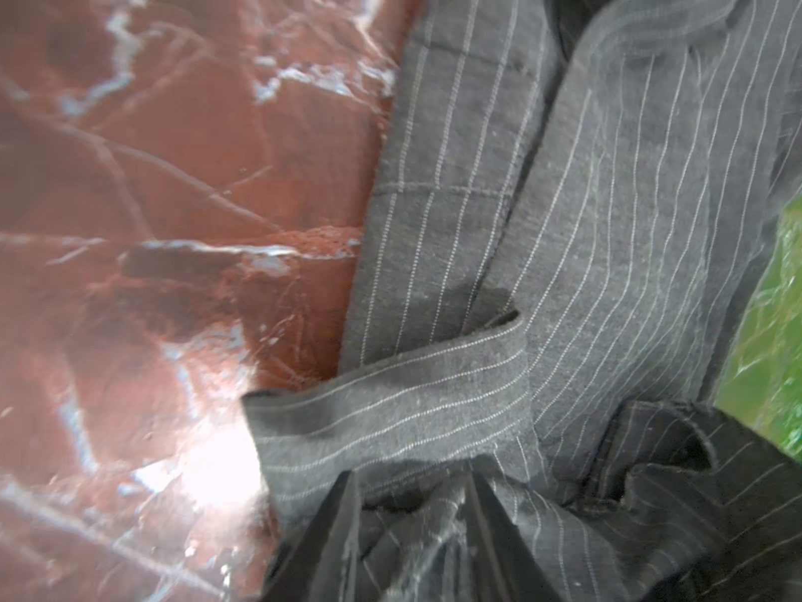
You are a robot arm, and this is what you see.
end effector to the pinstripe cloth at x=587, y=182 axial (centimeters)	5.9
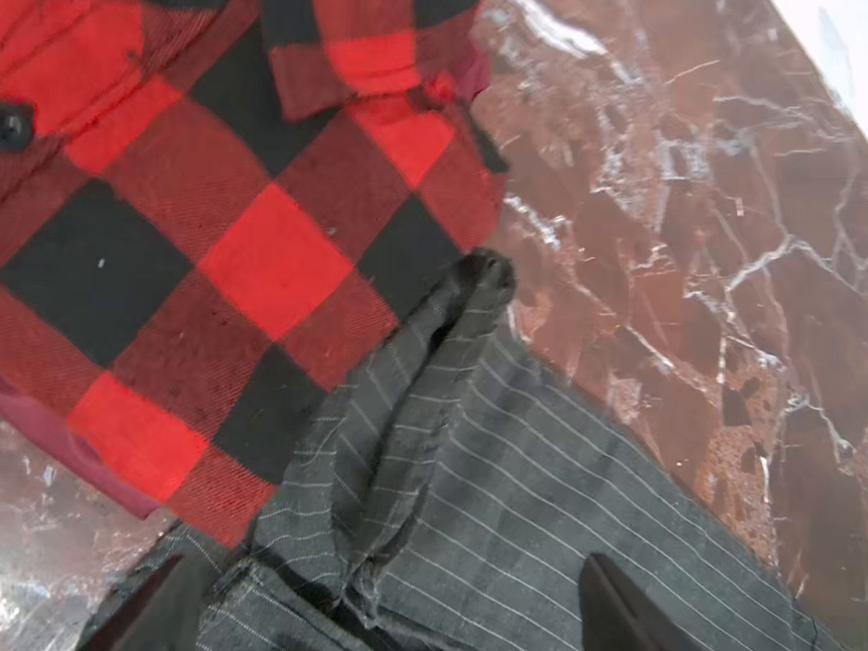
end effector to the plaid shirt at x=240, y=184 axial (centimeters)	9.5
